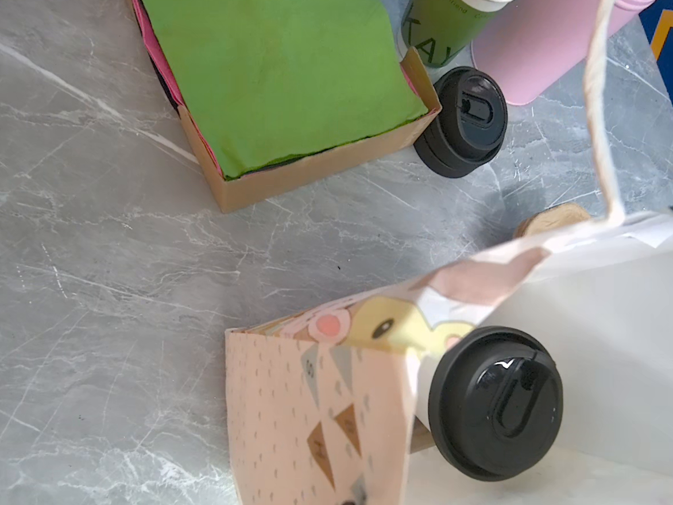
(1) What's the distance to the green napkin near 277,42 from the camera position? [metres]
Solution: 0.314 metres
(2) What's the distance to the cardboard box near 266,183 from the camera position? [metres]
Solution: 0.308 metres
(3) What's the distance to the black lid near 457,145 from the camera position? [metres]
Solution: 0.371 metres
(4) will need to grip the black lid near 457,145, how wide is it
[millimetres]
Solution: 67 millimetres
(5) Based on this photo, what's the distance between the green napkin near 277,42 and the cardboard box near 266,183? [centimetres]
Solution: 11.0 centimetres
